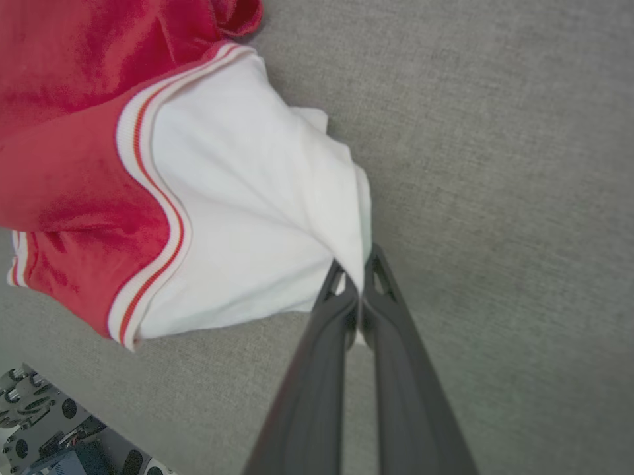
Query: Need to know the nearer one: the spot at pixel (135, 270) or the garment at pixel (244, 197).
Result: the garment at pixel (244, 197)
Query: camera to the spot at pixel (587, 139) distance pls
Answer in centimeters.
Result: 11.1 centimeters
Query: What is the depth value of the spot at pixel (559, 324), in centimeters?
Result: 11.0 centimeters
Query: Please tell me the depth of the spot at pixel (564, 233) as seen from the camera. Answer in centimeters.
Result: 11.1 centimeters
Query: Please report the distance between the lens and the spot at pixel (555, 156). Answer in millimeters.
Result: 114 millimeters
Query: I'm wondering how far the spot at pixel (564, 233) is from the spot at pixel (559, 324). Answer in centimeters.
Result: 3.4 centimeters
